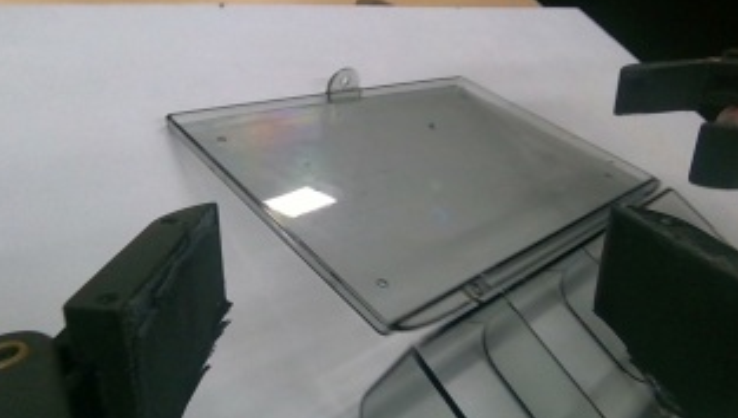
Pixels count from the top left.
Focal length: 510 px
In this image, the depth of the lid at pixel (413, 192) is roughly 23.2 centimetres.
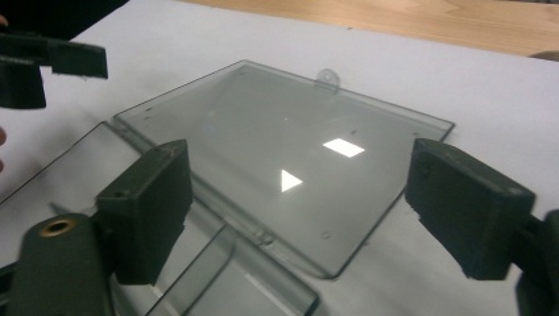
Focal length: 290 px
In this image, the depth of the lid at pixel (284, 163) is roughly 18.8 centimetres.
